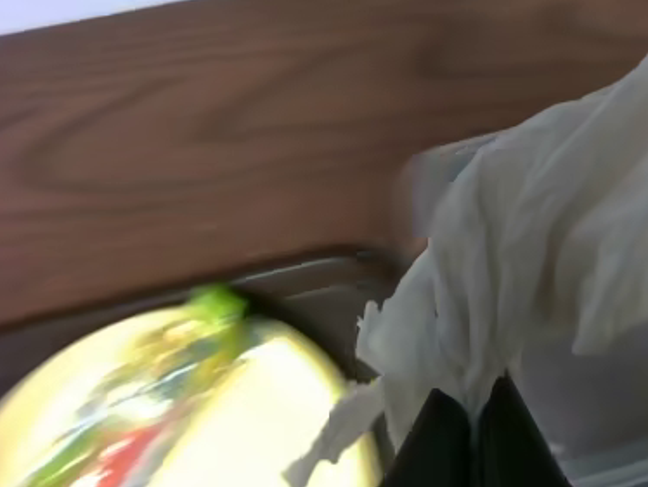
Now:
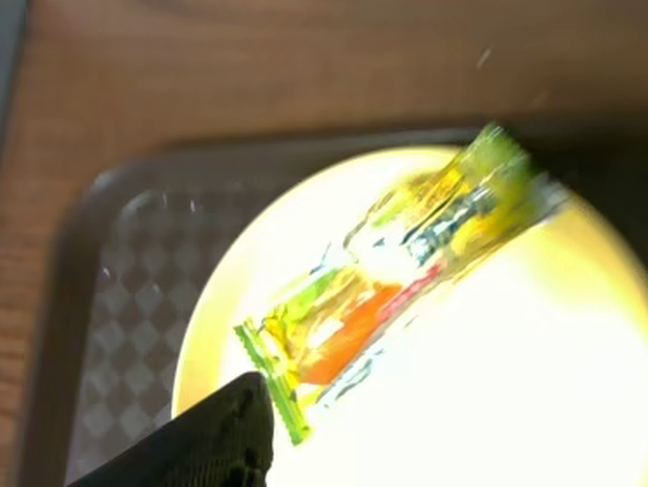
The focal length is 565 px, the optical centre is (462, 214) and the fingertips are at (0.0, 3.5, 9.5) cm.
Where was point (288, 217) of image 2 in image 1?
[35, 395]
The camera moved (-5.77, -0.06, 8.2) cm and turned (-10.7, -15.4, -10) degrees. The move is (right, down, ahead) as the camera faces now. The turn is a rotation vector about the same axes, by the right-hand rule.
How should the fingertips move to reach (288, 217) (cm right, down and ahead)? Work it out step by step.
Same point in image 1: (35, 395)
Lens distortion: too large to triangulate
Depth ≈ 22.7 cm
Right of the camera = (x - centre x) * depth / focal length = (288 - 462) * 22.7 / 565 = -7.0 cm
Down from the camera = (y - centre y) * depth / focal length = (217 - 214) * 22.7 / 565 = 0.1 cm
Offset = (right, down, depth) - fingertips = (-7.0, 0.1, 22.7) - (0.0, 3.5, 9.5) = (-7.0, -3.4, 13.2) cm
Would closing now pinch that exact spot? no
